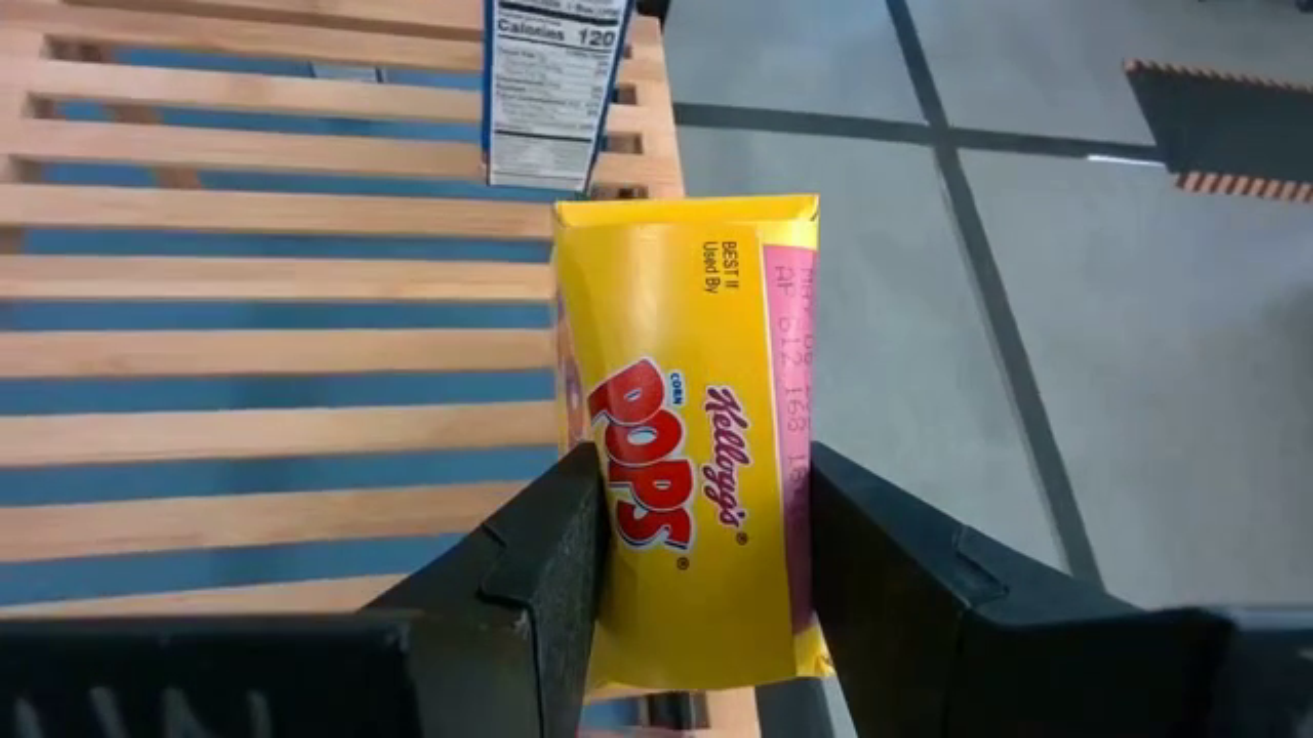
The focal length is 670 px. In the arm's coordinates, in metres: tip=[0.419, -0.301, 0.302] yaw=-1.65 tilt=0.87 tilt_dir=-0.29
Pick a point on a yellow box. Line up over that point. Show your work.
Yellow box: at (686, 429)
Going straight down, the gripper lands at: (717, 480)
Error right in the picture ≈ -0.010 m
Error up in the picture ≈ 0.000 m
Picture right, in the arm's axes = (cos(yaw), sin(yaw)) = (cos(-1.65), sin(-1.65)) = (-0.079, -0.997)
Picture up, in the arm's axes = (-sin(yaw), cos(yaw)) = (0.997, -0.079)
Move = error right * picture right + error up * picture up = -0.010 * (-0.079, -0.997) + 0.000 * (0.997, -0.079) = (0.001, 0.010) m
New position = tip + move = (0.419, -0.301) + (0.001, 0.010) = (0.420, -0.291) m
Distance to move = sqrt(0.001^2 + 0.010^2) = 0.010 m
Already lined up (within 0.02 m)? 0.010 < 0.02, so yes
